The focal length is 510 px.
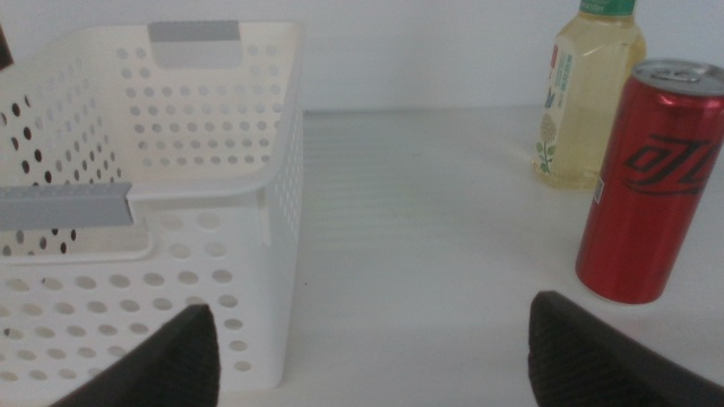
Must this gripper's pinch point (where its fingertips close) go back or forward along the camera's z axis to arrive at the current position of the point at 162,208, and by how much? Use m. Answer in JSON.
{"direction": "forward", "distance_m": 0.076}

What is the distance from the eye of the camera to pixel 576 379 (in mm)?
97

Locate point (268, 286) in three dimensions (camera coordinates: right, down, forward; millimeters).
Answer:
(-43, 39, 237)

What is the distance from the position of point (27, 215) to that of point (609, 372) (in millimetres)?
194

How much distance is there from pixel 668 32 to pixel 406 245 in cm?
43.9

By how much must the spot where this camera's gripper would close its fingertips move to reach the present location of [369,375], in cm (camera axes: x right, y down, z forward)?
(0.0, 6.8, 17.4)

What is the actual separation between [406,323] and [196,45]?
0.275m

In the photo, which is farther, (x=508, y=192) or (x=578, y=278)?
(x=508, y=192)

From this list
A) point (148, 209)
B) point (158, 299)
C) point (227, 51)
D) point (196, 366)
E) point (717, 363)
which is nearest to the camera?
point (196, 366)

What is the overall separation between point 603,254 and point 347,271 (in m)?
0.171

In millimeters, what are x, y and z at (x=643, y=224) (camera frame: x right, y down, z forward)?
(161, 12, 295)

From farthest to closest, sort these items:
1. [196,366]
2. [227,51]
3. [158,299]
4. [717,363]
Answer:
[227,51], [717,363], [158,299], [196,366]

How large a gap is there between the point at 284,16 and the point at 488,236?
34.2 centimetres

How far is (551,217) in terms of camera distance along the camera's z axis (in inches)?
17.02

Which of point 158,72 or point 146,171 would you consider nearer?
point 158,72

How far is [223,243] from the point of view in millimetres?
215

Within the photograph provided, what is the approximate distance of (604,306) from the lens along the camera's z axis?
0.339m

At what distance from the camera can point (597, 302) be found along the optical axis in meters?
0.344

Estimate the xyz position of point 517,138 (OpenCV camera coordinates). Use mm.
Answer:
(173, -72, 570)

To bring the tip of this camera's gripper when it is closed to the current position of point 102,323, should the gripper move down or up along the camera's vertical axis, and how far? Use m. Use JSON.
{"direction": "down", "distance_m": 0.024}

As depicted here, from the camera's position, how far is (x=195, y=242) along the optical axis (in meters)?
0.210

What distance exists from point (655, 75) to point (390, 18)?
358 millimetres

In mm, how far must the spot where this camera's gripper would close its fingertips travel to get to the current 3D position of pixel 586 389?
45

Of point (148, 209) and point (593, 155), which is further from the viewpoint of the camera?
point (593, 155)

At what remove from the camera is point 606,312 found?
1.100ft

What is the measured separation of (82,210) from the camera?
0.187m

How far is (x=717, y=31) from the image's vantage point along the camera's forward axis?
0.594 m
